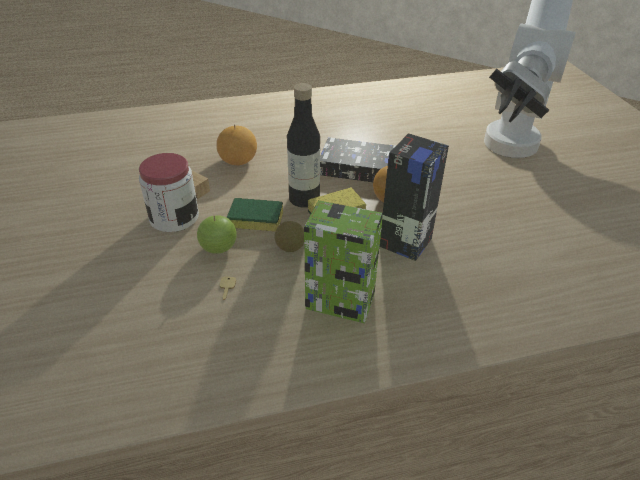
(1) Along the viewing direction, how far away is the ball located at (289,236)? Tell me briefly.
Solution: Roughly 92.3 centimeters from the viewpoint.
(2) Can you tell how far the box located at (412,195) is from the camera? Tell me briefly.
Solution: Its depth is about 86.7 centimeters.
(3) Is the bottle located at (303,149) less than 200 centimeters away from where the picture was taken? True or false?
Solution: true
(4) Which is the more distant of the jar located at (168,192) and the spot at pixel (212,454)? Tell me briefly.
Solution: The spot at pixel (212,454) is farther.
